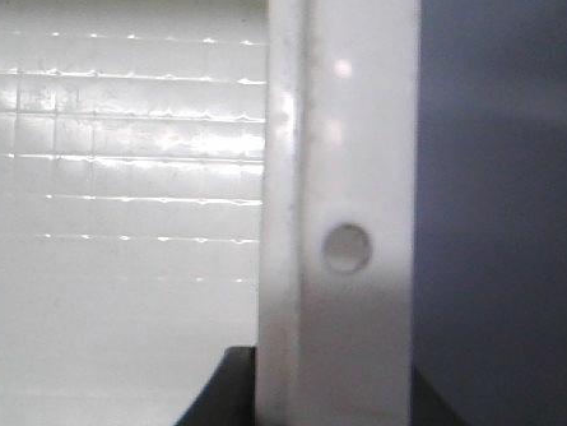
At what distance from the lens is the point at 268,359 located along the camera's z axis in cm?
9.3

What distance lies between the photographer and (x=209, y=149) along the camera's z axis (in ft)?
1.293

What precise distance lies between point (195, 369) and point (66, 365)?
0.256ft

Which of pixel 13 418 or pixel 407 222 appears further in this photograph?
pixel 13 418

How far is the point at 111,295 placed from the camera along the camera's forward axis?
0.325 m

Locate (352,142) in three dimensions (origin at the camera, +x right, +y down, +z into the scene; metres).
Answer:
(0.008, -0.009, 0.077)

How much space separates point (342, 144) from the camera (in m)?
0.077

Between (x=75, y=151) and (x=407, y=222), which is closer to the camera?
(x=407, y=222)

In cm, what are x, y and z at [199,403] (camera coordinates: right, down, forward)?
(-1.2, 2.8, 9.4)

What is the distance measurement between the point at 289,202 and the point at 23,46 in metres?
0.354

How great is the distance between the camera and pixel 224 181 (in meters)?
0.392

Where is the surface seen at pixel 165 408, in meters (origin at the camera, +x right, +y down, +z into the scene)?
(-0.069, 0.114, 0.371)

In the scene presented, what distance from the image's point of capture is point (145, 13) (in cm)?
38.8

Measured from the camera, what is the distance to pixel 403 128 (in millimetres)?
78

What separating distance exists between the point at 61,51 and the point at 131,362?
190 millimetres

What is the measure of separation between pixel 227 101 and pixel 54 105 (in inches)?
4.08

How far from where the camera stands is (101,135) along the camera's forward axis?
1.264 feet

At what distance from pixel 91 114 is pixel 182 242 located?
104mm

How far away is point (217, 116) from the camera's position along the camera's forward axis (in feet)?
1.313

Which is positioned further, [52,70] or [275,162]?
[52,70]

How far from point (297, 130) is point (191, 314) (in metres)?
0.286
